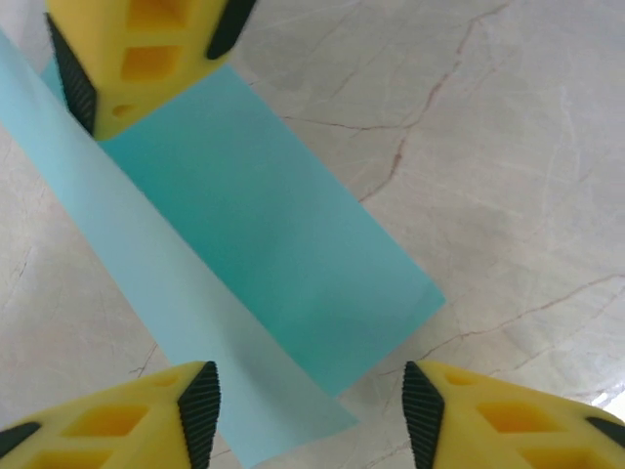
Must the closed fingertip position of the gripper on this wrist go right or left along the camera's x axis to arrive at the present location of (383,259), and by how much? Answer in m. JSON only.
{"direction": "right", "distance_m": 0.023}

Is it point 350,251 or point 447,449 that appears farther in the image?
point 350,251

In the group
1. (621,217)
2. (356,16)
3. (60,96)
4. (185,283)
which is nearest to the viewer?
(621,217)

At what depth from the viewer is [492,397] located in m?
0.07

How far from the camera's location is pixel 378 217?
12.2 cm

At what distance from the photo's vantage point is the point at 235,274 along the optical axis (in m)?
0.14

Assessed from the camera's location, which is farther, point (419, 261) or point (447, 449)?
point (419, 261)

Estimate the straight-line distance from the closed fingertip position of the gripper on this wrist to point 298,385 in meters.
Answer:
0.04

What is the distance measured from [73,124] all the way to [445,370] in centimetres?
17.7

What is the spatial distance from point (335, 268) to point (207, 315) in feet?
0.17

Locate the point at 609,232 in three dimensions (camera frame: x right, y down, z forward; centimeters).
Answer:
(8.1, -0.1, 10.1)

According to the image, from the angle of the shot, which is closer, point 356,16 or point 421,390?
point 421,390

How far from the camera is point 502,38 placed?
111 mm

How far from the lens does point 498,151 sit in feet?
0.36

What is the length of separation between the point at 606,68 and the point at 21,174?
0.751 ft

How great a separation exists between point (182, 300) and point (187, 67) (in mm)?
95

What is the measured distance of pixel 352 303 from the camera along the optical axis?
0.12m

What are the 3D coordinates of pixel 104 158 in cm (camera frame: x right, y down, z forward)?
(-8.6, -3.3, 16.1)

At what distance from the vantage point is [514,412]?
0.07 m

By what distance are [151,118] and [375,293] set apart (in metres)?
0.11

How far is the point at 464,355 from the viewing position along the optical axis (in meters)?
0.11

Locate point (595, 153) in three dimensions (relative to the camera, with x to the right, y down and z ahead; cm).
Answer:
(7.8, -2.2, 10.3)

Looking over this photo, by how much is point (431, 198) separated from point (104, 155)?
13.3 centimetres

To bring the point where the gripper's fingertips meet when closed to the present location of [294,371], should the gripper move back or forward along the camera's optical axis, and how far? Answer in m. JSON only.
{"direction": "forward", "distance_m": 0.038}

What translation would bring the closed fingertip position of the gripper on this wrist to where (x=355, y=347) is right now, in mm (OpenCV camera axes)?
(15, 1, 31)

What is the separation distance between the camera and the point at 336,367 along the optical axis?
126 mm

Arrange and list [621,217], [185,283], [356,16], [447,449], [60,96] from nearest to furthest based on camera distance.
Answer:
[447,449], [621,217], [356,16], [185,283], [60,96]
